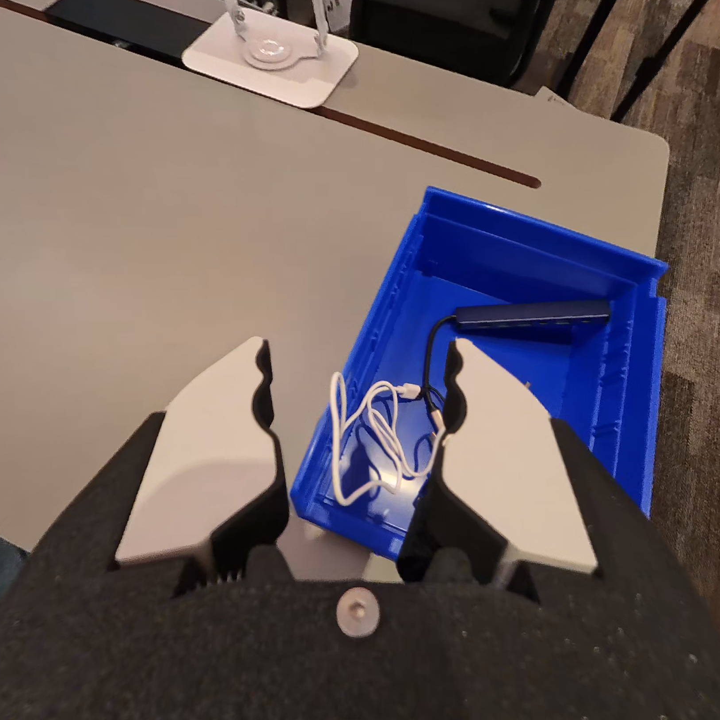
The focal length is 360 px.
1. What depth would a depth sensor at the camera report for pixel (446, 419)?
10.8 cm
2. Is it the case that pixel (328, 139) is closer to the camera than pixel (323, 450)? Answer yes or no.
No
3. Find the distance between pixel (388, 280) and the camera.
28.3 cm
4. Say the depth of pixel (8, 340).
35.9 cm
5. I need the actual distance from pixel (388, 280) to pixel (446, 419), not the on-screen one.
19.2 cm
6. From the camera, how far is pixel (499, 43)?
98.0 cm
7. Are the camera and pixel (717, 110) separated by more than 100 cm? Answer yes or no.
Yes
